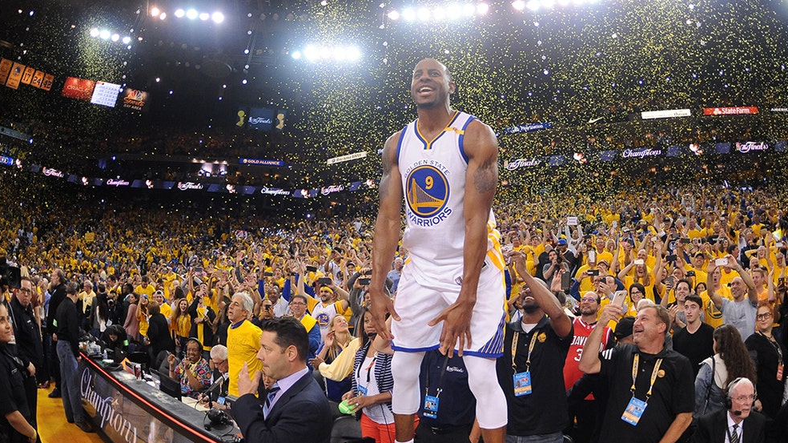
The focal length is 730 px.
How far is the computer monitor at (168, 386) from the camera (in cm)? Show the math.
Edge pixels: (157, 372), (179, 400)
True size ≈ 27.8 cm
Size in pixels = √((179 - 157)² + (400 - 372)²) = 36 px
Distance = focal length × true size / size in pixels = 730 × 27.8 / 36 = 563.7 cm
